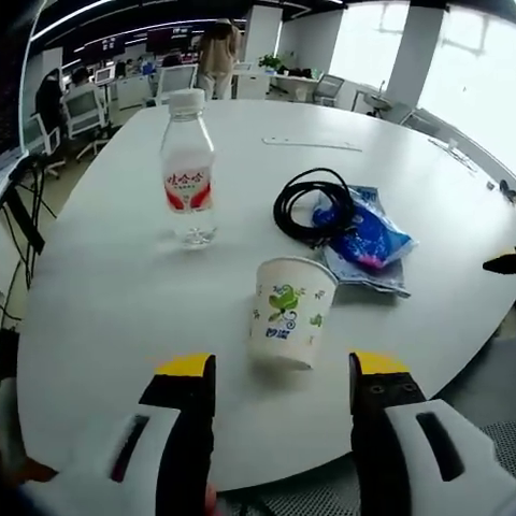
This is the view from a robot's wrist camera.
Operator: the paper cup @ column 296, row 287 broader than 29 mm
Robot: yes
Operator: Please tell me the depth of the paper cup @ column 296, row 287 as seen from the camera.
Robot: about 171 mm
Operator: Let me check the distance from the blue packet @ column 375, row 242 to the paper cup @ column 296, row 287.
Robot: about 154 mm
